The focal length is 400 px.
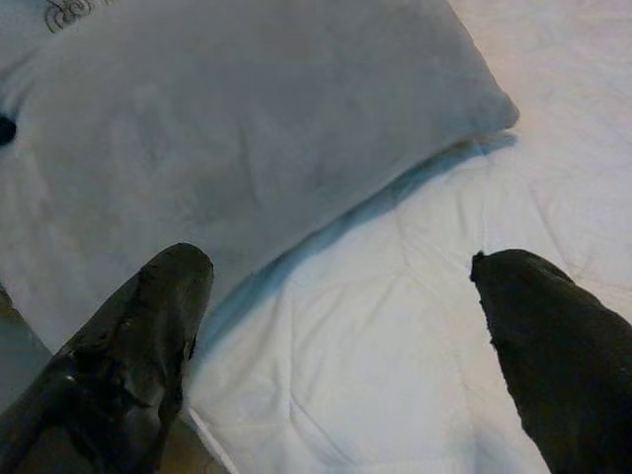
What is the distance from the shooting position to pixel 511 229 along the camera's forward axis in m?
0.30

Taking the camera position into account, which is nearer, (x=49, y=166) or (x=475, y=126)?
(x=49, y=166)

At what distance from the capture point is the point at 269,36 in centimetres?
28.2

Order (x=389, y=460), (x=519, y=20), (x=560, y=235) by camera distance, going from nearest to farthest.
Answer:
1. (x=389, y=460)
2. (x=560, y=235)
3. (x=519, y=20)

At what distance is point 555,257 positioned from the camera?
27.7cm

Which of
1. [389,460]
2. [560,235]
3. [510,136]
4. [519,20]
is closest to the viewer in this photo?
[389,460]

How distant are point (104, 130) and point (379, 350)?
0.782 feet

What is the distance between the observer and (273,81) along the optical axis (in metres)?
0.28

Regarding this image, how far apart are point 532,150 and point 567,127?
0.145 ft

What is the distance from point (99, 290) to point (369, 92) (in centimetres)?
22.7

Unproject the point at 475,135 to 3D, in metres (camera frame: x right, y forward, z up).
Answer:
(0.139, 0.345, 0.085)

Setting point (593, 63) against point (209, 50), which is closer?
point (209, 50)

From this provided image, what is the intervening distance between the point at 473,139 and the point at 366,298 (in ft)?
0.63

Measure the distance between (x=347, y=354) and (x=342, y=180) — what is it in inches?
4.92

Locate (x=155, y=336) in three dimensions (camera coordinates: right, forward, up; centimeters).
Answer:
(-2.7, 6.8, -1.7)

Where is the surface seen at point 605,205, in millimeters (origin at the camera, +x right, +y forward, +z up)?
(216, 295, 21)

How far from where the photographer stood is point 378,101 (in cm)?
29.4

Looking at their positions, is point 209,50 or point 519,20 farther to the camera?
point 519,20

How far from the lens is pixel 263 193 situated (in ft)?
0.92

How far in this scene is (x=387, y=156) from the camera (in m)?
0.31

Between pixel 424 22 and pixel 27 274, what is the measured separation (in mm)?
329

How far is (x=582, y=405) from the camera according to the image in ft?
0.21

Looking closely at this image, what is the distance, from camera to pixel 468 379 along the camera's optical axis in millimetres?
239
